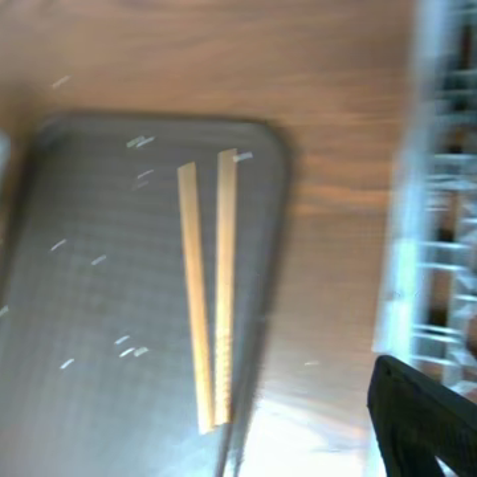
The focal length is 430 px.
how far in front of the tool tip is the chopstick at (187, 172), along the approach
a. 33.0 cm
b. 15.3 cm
a
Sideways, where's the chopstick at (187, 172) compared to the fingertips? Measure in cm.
right: 0.8 cm
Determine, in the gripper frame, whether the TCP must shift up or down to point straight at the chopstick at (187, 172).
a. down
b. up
a
